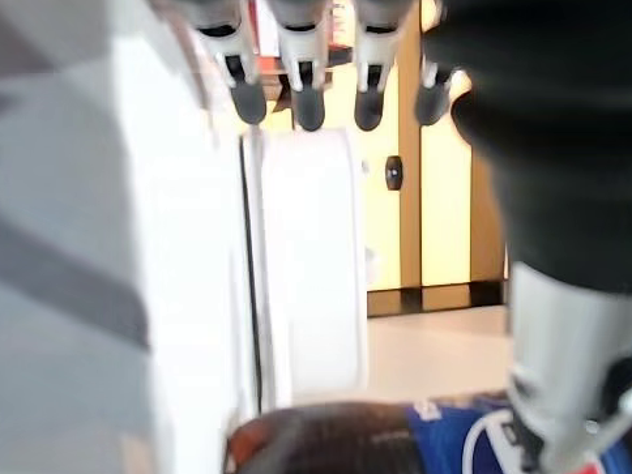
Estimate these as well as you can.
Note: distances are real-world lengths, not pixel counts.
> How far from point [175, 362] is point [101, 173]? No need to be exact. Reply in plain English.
The segment joining point [101, 173] and point [175, 362] has a length of 2 in.
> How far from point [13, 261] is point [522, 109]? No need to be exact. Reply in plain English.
The segment joining point [522, 109] and point [13, 261] has a length of 3 in.
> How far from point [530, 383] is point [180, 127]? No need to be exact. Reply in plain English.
The segment joining point [180, 127] and point [530, 383] has a length of 4 in.
